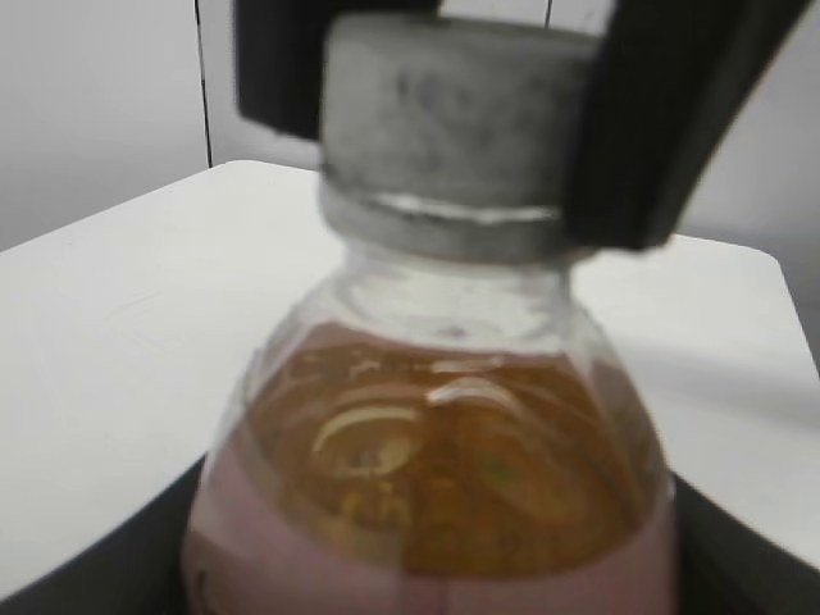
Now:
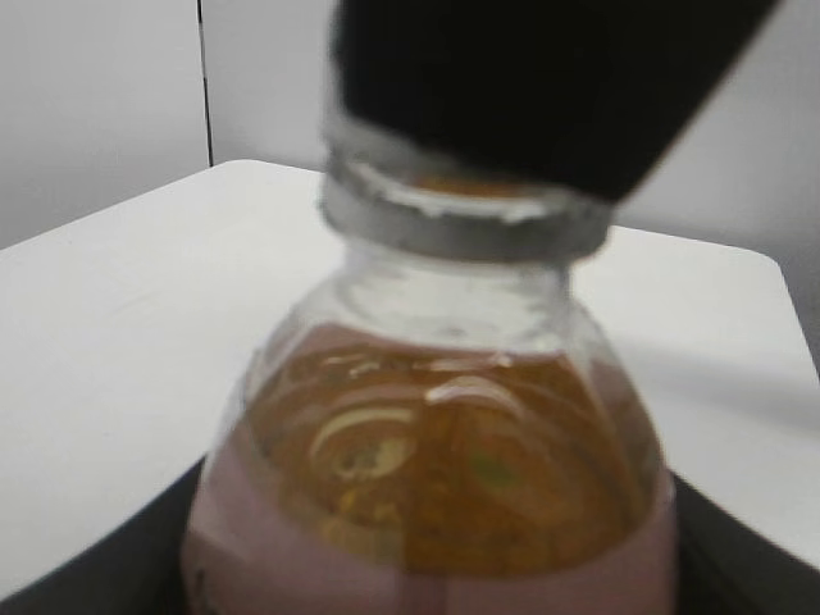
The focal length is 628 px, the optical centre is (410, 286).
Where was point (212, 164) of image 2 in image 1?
[211, 165]
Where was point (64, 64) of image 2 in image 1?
[63, 66]
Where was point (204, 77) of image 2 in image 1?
[202, 79]
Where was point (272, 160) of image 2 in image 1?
[271, 161]
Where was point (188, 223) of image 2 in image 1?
[188, 224]
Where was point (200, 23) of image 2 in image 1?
[198, 24]
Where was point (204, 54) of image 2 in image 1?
[203, 55]
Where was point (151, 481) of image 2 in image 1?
[152, 482]
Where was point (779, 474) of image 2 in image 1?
[781, 474]
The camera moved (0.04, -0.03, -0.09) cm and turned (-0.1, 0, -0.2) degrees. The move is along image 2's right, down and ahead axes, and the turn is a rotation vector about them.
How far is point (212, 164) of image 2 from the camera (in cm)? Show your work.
In image 1: (211, 165)
Lens distortion: small
Without the rotation = (211, 165) rotated by (0.1, 0, 0.2) degrees = (211, 163)
Shift in x = 211 − 212 = -1 px, too small to triangulate
Depth by eye ≈ 69.3 cm
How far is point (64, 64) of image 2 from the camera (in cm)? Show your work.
In image 1: (63, 66)
Lens distortion: small
Without the rotation = (63, 66) rotated by (0.1, 0, 0.2) degrees = (64, 64)
Shift in x = 64 − 64 = 0 px, too small to triangulate
Depth by eye ≈ 52.1 cm
